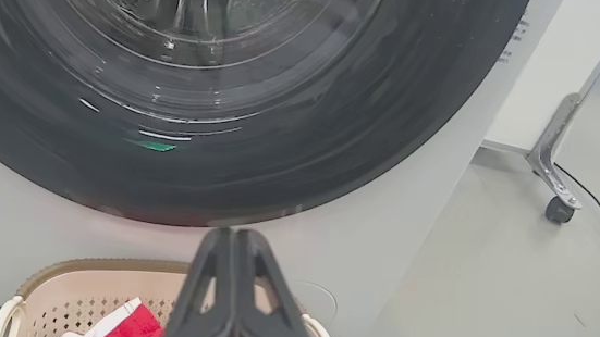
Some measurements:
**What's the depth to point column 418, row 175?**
around 50.9 centimeters

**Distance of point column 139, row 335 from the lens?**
around 45.8 centimeters

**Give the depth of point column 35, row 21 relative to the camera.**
around 38.6 centimeters

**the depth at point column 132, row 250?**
around 51.8 centimeters

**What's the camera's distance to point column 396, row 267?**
around 58.2 centimeters

